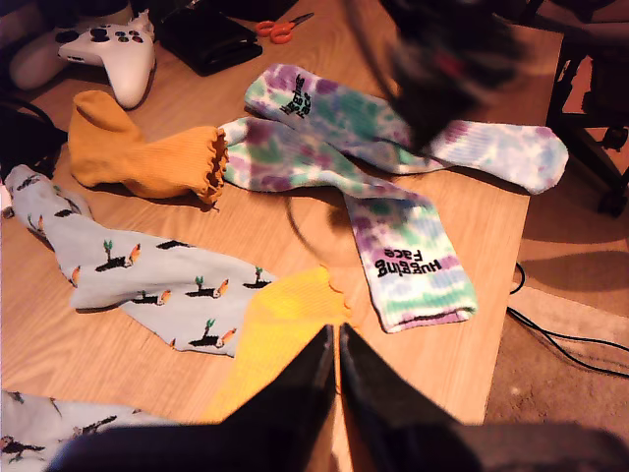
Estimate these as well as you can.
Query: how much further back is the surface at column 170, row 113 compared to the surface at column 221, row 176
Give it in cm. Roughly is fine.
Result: The camera's distance to the surface at column 170, row 113 is greater than its distance to the surface at column 221, row 176 by 8 cm.
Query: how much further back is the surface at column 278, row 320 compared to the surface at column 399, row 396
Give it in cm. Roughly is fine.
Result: The camera's distance to the surface at column 278, row 320 is greater than its distance to the surface at column 399, row 396 by 19 cm.
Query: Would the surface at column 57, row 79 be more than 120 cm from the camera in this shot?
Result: No
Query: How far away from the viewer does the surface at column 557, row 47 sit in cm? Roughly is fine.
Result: The image puts the surface at column 557, row 47 at a depth of 58 cm.
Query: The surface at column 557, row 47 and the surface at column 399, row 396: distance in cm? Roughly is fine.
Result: The direct distance between the surface at column 557, row 47 and the surface at column 399, row 396 works out to 63 cm.
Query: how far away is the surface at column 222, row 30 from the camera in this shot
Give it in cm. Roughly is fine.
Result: The camera is separated from the surface at column 222, row 30 by 54 cm.
